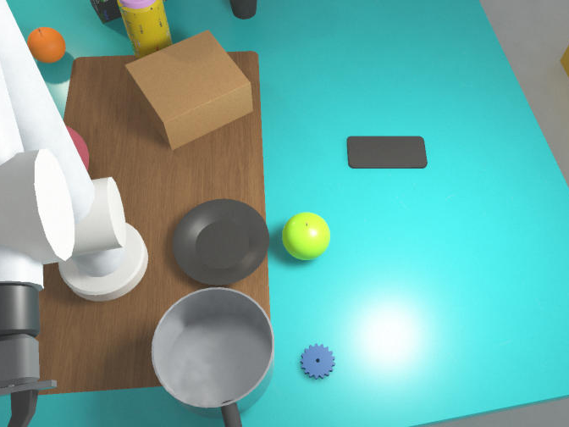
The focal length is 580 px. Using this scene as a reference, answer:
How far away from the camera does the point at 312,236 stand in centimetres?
91.6

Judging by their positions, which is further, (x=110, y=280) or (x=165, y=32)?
(x=165, y=32)

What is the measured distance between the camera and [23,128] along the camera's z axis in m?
0.642

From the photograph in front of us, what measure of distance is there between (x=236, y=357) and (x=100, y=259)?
25.4 centimetres

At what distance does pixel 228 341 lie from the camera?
0.901 m

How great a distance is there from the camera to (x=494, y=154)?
107.5 cm

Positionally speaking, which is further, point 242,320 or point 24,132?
point 242,320

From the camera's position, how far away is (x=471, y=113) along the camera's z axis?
1.125 m

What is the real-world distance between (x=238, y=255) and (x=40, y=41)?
1.933 ft

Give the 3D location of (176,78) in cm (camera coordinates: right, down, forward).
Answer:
(-19.7, -24.7, 106.4)

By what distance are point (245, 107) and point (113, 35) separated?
35.8 cm

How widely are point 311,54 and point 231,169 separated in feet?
1.071

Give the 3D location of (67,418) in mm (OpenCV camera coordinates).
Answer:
(-315, 297, 853)

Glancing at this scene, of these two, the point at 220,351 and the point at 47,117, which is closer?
the point at 47,117

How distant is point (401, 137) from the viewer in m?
1.086

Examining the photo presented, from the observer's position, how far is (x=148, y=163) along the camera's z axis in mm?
1071

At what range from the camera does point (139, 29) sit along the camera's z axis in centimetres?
111.1
